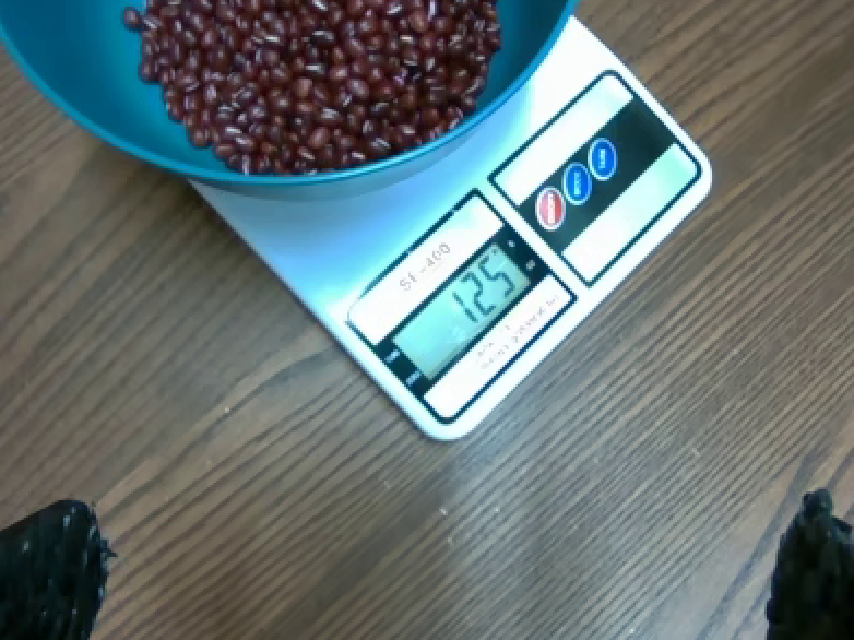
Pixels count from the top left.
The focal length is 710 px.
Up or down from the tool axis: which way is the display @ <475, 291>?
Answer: Down
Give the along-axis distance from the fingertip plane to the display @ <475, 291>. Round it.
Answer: 0.16 m
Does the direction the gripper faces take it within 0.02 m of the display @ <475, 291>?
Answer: No
